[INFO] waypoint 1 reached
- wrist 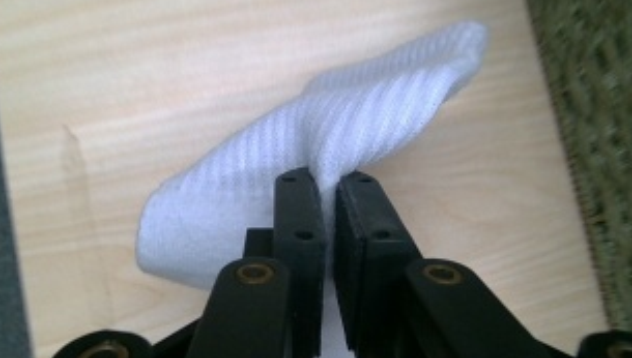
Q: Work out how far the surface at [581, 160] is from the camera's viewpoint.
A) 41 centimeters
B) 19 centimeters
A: B
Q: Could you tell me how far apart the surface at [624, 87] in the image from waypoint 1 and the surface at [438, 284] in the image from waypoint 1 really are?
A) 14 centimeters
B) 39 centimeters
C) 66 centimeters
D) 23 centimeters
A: A
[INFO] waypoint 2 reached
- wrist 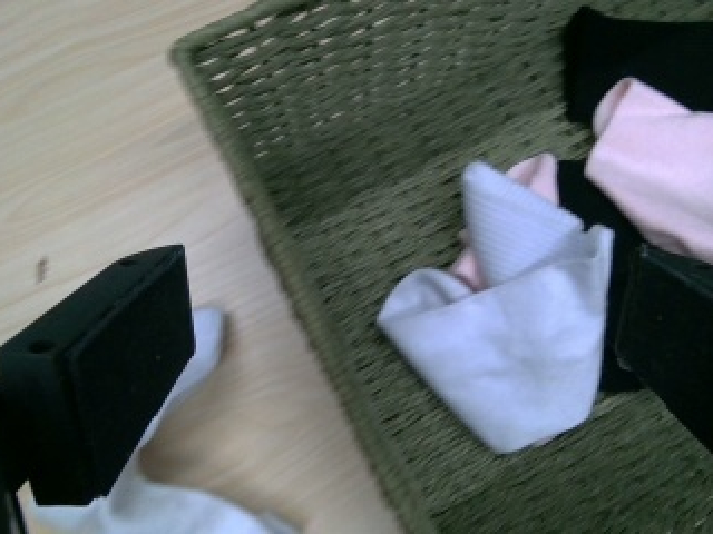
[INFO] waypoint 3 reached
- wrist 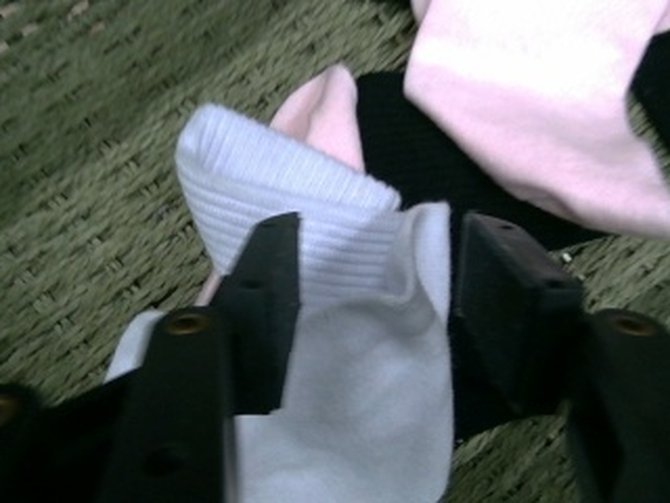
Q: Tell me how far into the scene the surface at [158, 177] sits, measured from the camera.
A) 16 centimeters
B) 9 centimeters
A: A
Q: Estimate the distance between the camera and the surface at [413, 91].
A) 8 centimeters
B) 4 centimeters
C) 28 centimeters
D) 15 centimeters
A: D
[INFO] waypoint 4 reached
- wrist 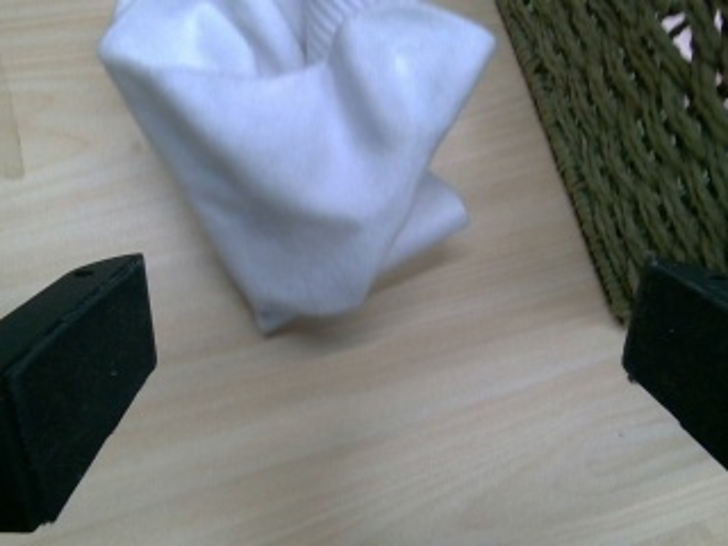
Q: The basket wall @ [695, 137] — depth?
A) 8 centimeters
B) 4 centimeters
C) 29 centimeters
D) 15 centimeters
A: D
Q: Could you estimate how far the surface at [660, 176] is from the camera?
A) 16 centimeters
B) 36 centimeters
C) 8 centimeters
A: A
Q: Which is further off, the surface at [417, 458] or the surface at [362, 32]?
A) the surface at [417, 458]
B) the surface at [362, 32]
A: A
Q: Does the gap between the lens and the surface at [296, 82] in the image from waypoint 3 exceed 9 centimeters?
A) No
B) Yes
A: B
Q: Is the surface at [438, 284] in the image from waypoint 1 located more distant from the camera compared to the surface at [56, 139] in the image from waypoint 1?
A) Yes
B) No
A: B
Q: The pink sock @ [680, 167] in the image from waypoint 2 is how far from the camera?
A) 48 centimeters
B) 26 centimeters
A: B
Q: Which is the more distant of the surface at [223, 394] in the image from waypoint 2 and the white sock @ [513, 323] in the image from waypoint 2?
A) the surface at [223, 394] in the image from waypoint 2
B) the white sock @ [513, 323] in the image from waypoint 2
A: A
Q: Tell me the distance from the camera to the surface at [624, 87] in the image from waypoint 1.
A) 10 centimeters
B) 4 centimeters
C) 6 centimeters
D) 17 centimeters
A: D
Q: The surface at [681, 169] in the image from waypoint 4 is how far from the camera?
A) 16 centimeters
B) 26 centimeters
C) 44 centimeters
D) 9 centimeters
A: A
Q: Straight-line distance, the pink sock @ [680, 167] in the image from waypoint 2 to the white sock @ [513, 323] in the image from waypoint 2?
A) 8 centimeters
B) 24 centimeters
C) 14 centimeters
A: C
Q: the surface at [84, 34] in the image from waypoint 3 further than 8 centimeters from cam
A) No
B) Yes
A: B
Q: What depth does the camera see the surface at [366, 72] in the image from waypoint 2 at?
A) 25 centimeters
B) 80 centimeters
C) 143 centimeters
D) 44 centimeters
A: A
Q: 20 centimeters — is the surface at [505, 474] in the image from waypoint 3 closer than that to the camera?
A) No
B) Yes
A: B
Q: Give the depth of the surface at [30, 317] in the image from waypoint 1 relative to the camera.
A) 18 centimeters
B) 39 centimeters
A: A
